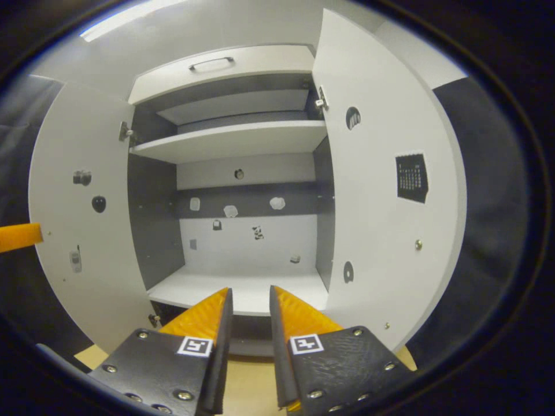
Question: The spot at <198, 81> from the spot at <263, 200>, distance? (Unit: cm) Just the number.
Answer: 43.4

Question: The spot at <206, 132> from the spot at <311, 193>, distance? (Unit: cm) Just the number.
Answer: 38.0

Question: The spot at <308, 222> from the spot at <193, 200>, distance? (Unit: cm) Just the number.
Answer: 38.5

Question: what depth is the spot at <263, 200> at
(Unit: cm) Just the number.
Answer: 57.8

Question: What's the camera depth reading for the spot at <308, 222>? (Unit: cm) Just the number.
Answer: 59.1

Question: What's the z-distance of the spot at <285, 220> from the camera? (Unit: cm) Just the number.
Answer: 58.6

Question: Can you tell me which is farther away, the spot at <193, 200> or the spot at <198, 81>?
Answer: spot at <193, 200>

